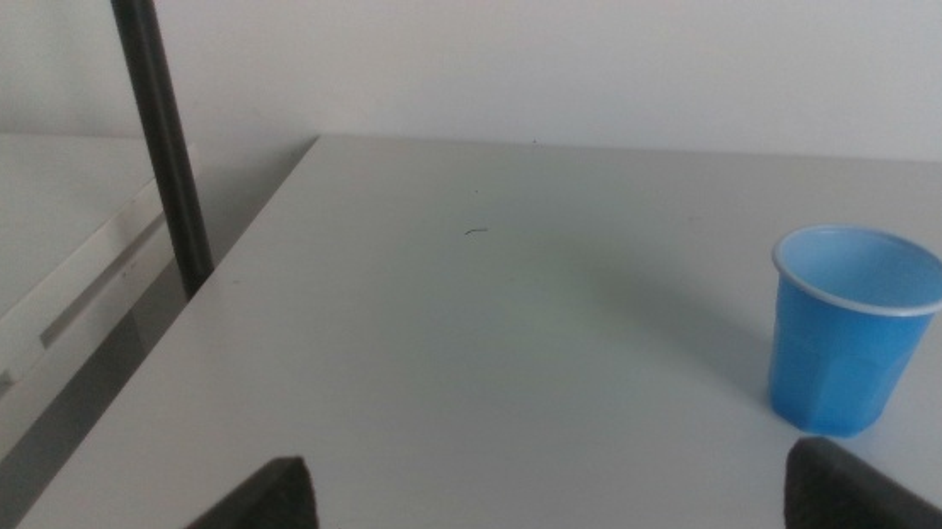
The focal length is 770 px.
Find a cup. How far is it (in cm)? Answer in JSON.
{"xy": [856, 332], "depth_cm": 31.4}
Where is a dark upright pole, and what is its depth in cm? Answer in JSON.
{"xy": [167, 145], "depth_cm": 42.0}
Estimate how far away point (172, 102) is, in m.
0.42
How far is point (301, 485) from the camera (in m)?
0.11
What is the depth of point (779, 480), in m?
0.33
